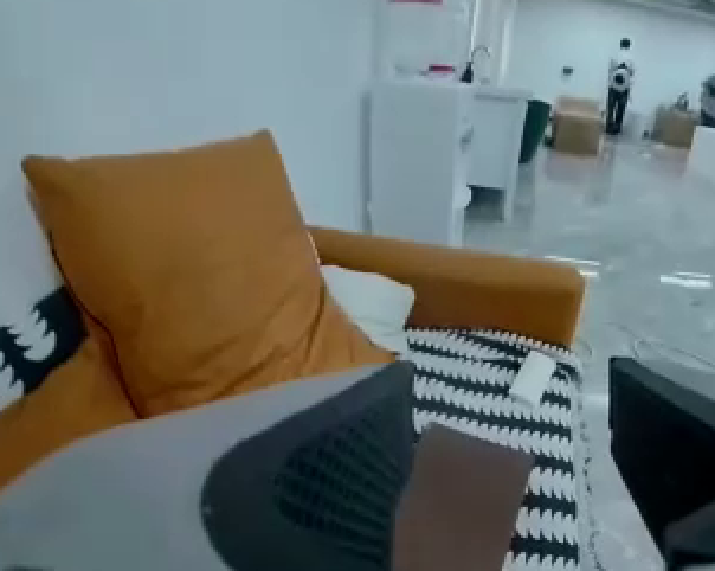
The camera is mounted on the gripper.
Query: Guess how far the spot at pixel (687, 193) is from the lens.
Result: 2.18 m
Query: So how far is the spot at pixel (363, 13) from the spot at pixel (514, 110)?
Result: 1.21 m
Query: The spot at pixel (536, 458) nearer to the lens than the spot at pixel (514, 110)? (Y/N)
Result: Y
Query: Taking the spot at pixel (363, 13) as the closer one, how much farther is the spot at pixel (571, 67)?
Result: 2.40 m
